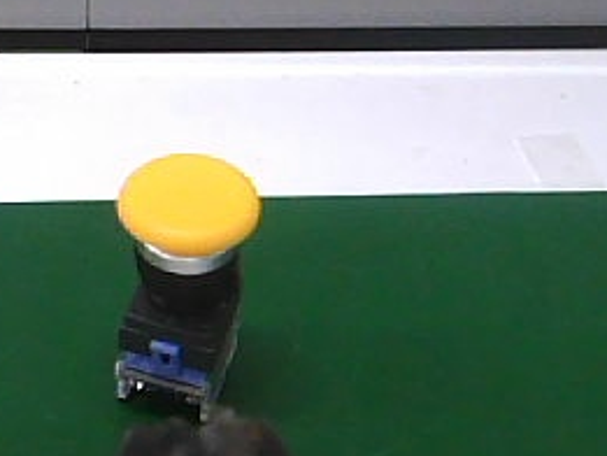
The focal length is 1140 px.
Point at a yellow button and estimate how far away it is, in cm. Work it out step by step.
Pixel: (191, 205)
Opposite edges: (117, 205), (259, 205)
Size in the image = 259 − 117 = 142 px
Actual size ≈ 3.8 cm
Distance = focal length × actual size ÷ size in the image = 1140 × 3.8 ÷ 142 = 30.5 cm
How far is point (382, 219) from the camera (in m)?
0.410
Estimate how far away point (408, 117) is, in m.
0.570
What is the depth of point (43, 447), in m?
0.332
